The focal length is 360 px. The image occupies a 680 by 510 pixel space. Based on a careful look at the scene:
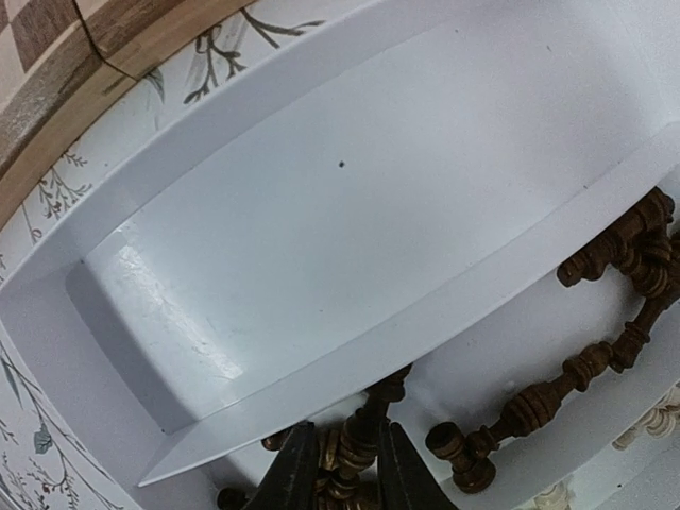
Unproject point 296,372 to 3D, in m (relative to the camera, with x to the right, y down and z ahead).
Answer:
(-0.015, 0.041, 0.119)

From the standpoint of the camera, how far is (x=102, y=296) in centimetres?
11.6

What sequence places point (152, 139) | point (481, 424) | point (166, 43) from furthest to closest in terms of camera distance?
1. point (481, 424)
2. point (166, 43)
3. point (152, 139)

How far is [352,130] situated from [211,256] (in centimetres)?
6.1

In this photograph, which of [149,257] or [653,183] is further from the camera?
[149,257]

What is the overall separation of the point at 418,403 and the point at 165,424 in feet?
0.330

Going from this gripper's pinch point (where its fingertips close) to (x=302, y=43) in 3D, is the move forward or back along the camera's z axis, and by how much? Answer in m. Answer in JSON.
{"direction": "back", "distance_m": 0.021}

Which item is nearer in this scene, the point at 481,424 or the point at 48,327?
the point at 48,327

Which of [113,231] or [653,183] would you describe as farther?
[113,231]

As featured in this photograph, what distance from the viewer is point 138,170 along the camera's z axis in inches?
3.26

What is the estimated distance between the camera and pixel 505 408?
0.389ft

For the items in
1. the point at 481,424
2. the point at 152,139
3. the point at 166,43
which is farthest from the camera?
the point at 481,424

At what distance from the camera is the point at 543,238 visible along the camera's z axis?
10.2cm

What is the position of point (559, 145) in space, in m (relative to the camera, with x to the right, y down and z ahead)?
(0.078, -0.039, 0.110)

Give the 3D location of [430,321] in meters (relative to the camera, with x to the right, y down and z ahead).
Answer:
(0.026, 0.020, 0.101)

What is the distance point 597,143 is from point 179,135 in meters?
0.141

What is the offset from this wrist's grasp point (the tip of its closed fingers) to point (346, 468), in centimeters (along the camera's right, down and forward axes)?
(0.0, 2.2, 1.7)

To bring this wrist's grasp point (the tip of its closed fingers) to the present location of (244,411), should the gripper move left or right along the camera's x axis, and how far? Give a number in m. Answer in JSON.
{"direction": "left", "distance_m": 0.035}

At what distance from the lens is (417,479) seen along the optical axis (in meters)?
0.064

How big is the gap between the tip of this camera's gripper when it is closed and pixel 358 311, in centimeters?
4.1

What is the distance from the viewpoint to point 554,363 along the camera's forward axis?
0.398 ft

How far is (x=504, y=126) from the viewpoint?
0.109m

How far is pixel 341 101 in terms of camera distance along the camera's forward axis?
0.353 ft

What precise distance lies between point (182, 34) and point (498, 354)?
0.156m

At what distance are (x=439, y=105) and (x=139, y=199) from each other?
0.101m

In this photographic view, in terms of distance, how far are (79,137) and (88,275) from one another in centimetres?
5.3

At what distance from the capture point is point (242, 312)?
0.385ft
